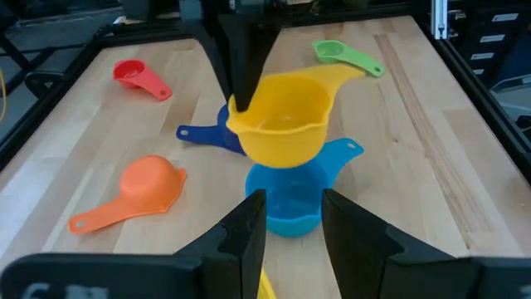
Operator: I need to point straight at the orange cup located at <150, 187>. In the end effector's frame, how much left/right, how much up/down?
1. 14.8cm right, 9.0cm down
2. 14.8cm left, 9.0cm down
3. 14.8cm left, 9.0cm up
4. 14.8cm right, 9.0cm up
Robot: 2
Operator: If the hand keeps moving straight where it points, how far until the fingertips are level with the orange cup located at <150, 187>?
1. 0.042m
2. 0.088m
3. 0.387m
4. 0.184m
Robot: 4
